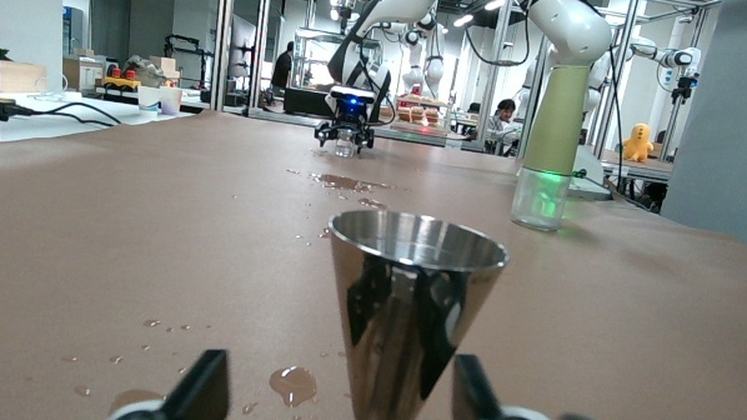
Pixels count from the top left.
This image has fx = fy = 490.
fingertips → the shiny metal cone-shaped jigger - 8 cm
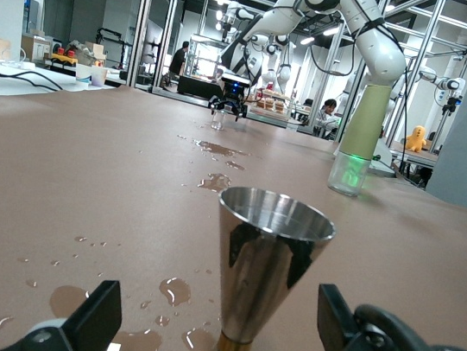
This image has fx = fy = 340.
fingertips → the jigger - 7 cm
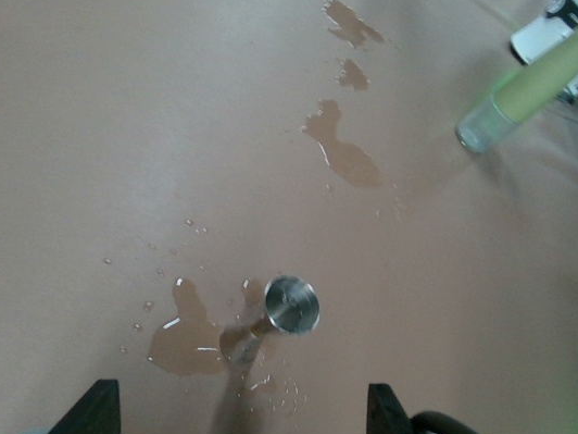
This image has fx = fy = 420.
fingertips → the jigger - 17 cm
